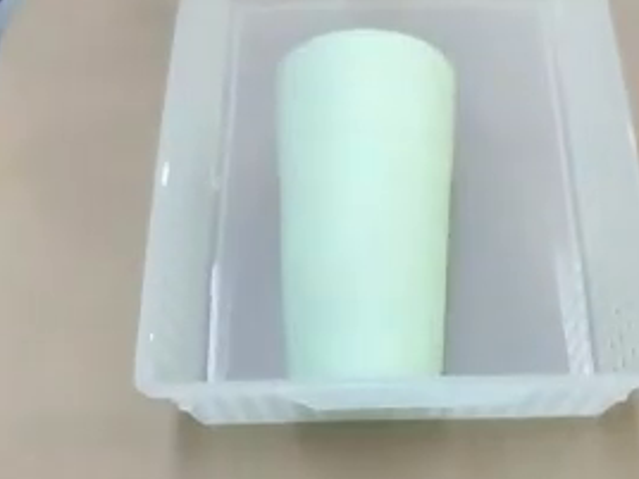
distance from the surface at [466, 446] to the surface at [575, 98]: 21 cm
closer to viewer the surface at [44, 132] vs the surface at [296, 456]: the surface at [296, 456]
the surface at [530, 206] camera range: 47 cm
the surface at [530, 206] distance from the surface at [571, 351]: 9 cm
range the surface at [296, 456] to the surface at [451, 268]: 13 cm
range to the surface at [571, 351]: 41 cm
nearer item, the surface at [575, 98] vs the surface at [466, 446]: the surface at [466, 446]
